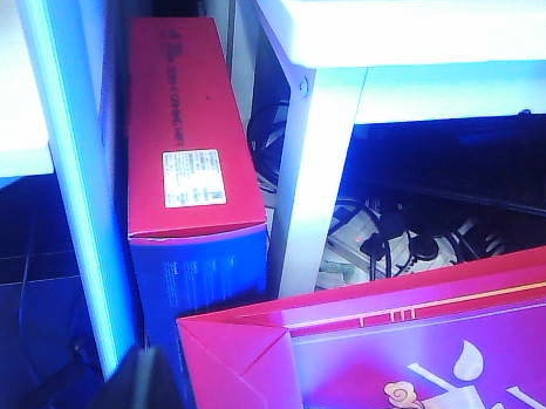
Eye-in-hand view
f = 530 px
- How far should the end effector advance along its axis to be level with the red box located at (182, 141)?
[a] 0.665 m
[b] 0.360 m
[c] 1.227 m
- b
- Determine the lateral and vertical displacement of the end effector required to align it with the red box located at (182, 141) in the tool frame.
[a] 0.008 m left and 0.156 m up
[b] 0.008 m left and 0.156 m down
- b
